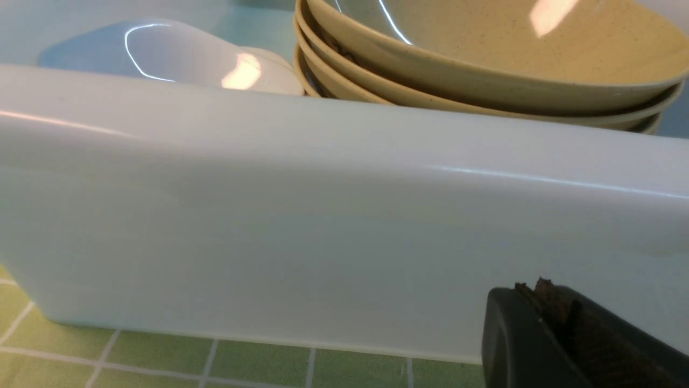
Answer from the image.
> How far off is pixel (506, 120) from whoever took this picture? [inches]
5.8
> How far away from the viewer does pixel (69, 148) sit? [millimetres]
132
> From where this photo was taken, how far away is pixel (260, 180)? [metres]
0.134
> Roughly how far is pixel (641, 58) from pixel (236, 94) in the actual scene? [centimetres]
27.2
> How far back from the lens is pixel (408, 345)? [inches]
9.0
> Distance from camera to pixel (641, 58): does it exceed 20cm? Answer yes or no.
yes
